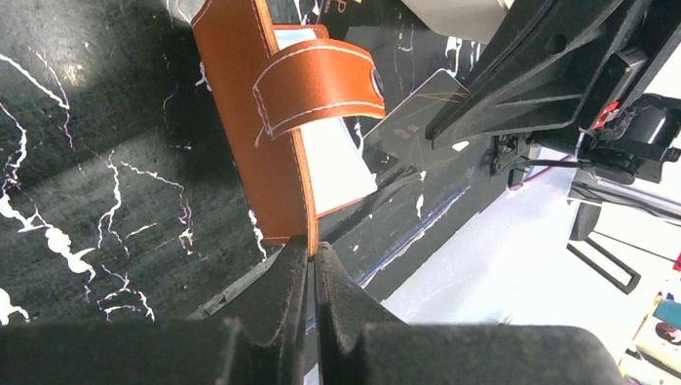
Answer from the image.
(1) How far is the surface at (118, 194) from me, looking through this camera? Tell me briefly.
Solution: About 7.6 in from the camera.
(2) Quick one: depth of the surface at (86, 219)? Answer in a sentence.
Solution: The surface at (86, 219) sits about 7.4 in away.
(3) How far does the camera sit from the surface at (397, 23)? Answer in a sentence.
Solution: The depth is 11.5 in.
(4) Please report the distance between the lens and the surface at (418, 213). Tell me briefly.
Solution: About 16.7 in from the camera.
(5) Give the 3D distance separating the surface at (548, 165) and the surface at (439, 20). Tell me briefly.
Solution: Somewhere around 14.2 in.
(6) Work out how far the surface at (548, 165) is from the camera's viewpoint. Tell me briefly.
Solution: Looks like 22.5 in.
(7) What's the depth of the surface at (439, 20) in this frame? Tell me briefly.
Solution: 11.4 in.
